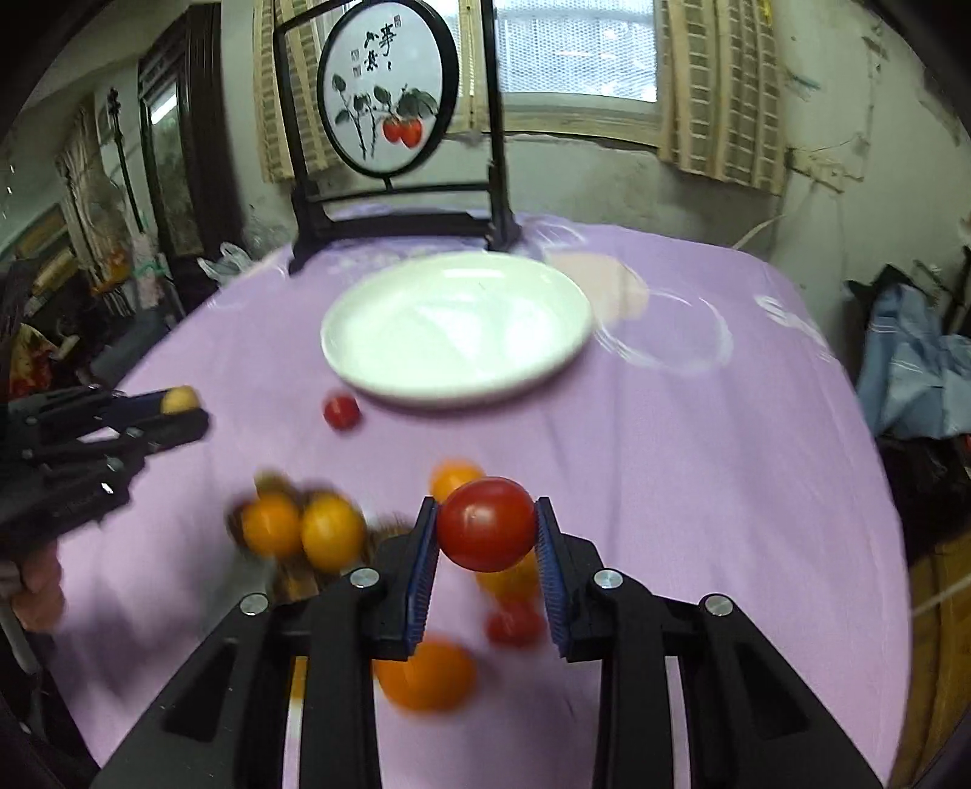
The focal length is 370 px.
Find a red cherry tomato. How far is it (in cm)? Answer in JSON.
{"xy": [487, 521], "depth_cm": 10.1}
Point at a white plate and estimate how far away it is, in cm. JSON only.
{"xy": [456, 327], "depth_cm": 36.6}
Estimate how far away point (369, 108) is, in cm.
37.4
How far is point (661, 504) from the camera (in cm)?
21.9
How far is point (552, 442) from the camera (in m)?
0.264
